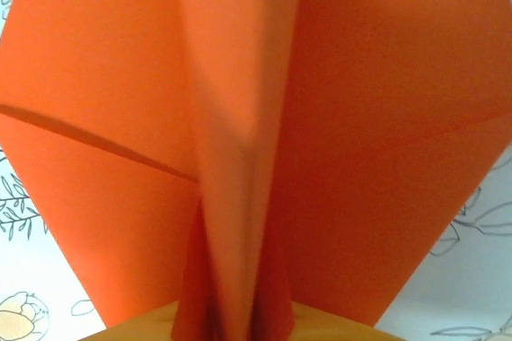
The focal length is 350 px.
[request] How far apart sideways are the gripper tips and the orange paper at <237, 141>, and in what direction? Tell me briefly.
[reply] Estimate: 0.001 m right.
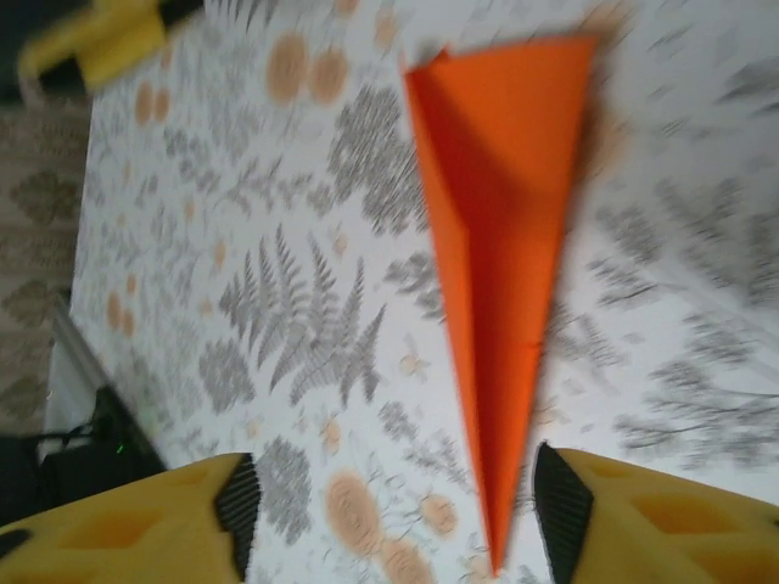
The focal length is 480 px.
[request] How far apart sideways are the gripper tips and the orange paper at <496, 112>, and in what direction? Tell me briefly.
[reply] Estimate: 0.038 m right.
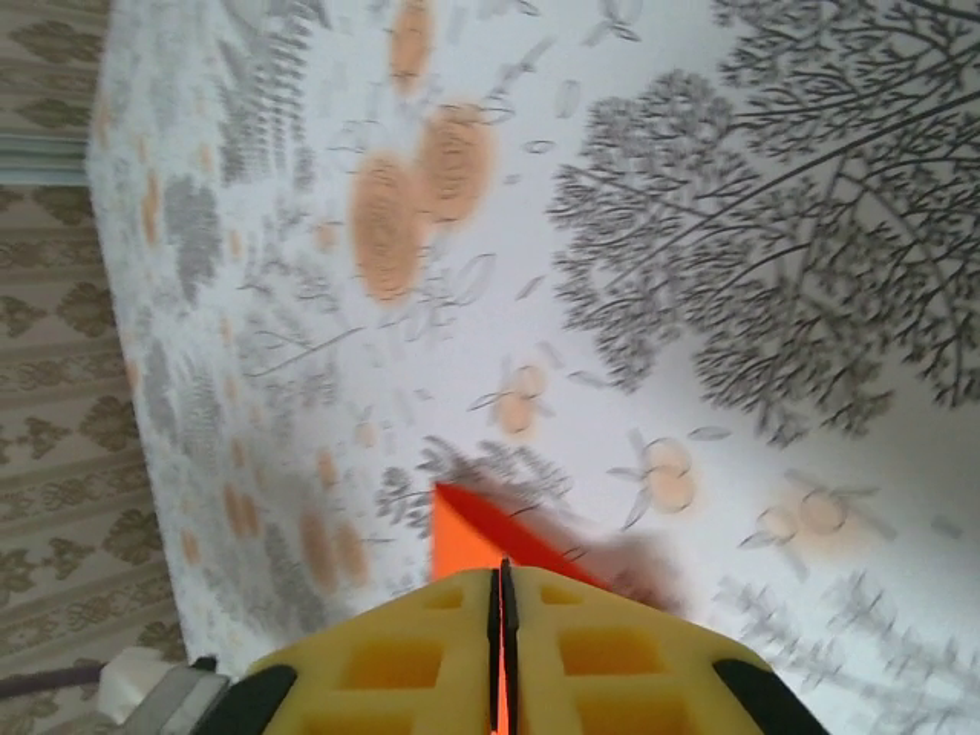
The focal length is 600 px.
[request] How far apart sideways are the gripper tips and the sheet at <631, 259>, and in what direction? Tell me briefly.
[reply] Estimate: 0.027 m right.
